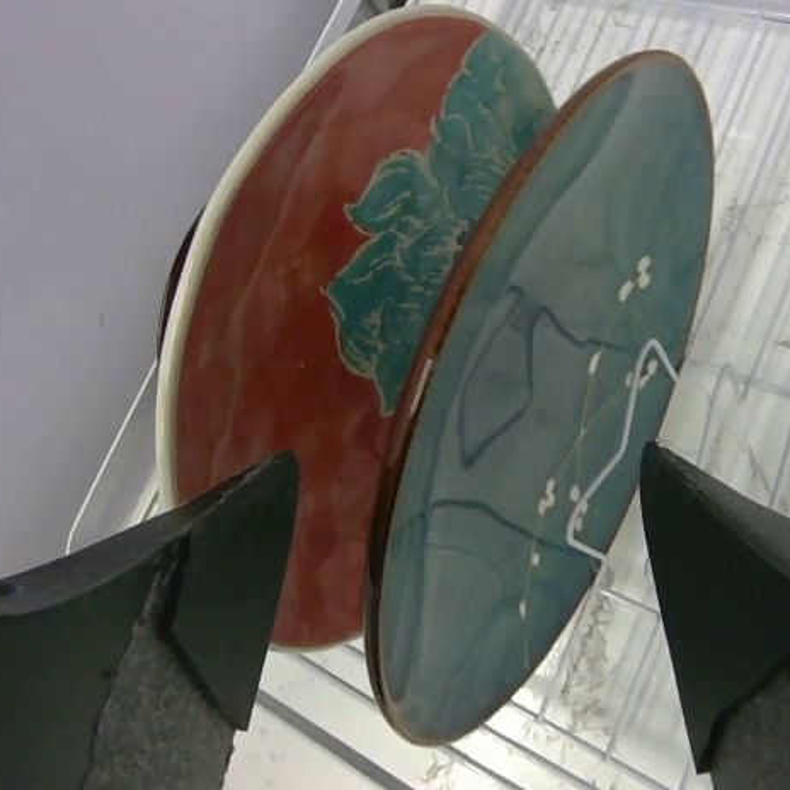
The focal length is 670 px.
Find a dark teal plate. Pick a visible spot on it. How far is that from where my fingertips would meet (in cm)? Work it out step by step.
Where the fingertips would meet: at (467, 467), depth: about 14.9 cm
Dark teal plate: at (579, 266), depth: about 18.1 cm
Forward = object depth - fingertip depth = 18.1 - 14.9 = 3.2 cm
Right of the fingertips: about 3.0 cm
Down from the fingertips: about -5.0 cm
Total distance = sqrt(forward^2 + right^2 + down^2) = sqrt(3.2^2 + 3.0^2 + (-5.0)^2) = 6.7 cm
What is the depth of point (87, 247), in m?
0.356
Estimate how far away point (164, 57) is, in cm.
35.5
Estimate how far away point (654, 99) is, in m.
0.176
